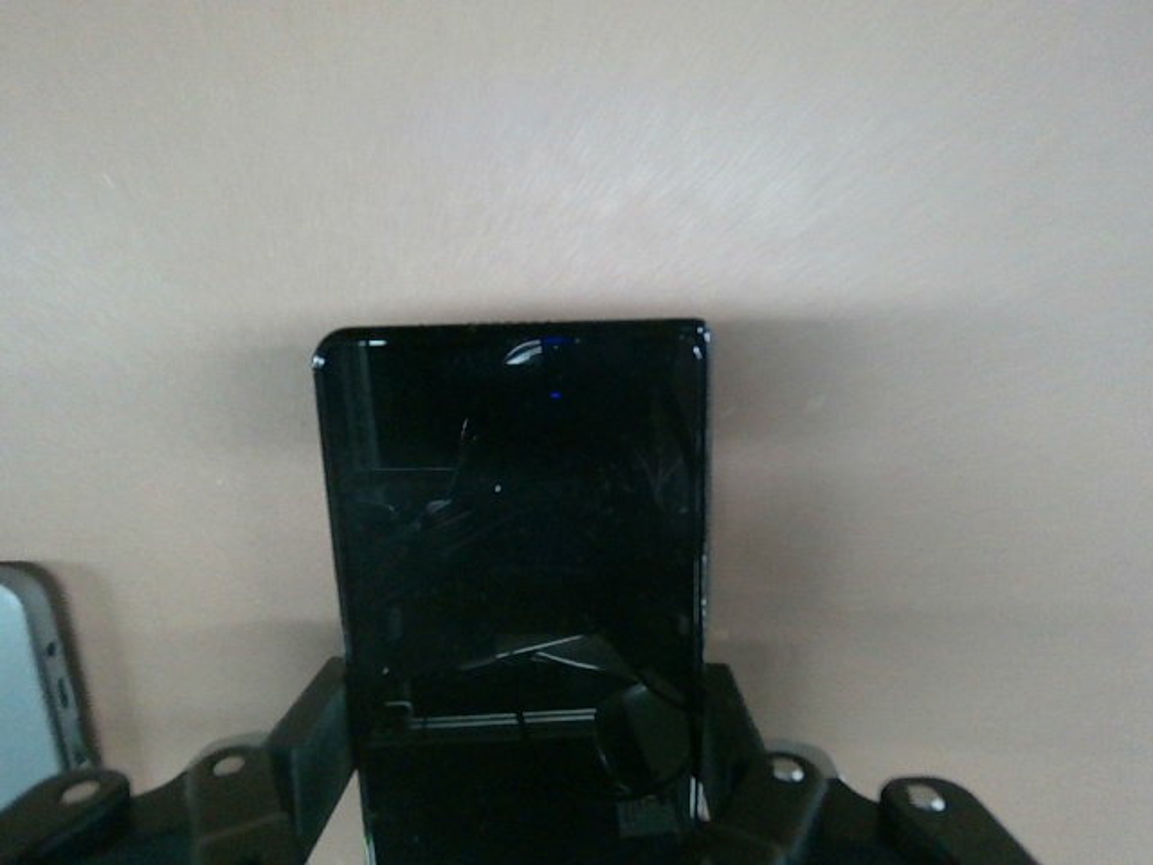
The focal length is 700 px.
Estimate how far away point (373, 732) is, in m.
0.141
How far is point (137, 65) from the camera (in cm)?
14.4
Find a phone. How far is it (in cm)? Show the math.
Pixel: (517, 467)
Endpoints: (341, 599), (703, 590)
Size in the image = √((703 - 341)² + (599 - 590)²) = 362 px
Real size ≈ 7.1 cm
Depth = focal length × real size / size in the image = 700 × 7.1 / 362 = 13.7 cm
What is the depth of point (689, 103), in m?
0.138
